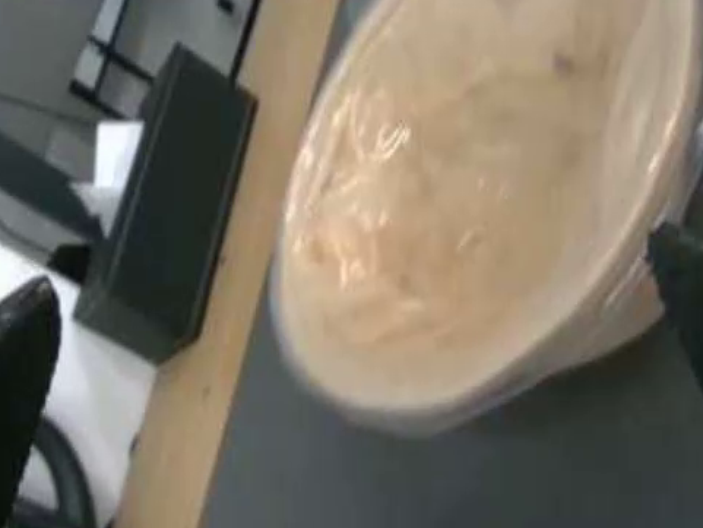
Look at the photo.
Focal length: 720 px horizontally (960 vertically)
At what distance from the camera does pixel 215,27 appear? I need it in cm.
about 321.6 cm

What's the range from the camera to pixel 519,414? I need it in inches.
about 10.5 in

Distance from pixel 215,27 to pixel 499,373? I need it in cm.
about 323.0 cm

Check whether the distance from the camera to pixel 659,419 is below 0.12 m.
no

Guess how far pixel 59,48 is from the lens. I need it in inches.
about 67.1 in

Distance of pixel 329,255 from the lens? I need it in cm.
about 30.6 cm

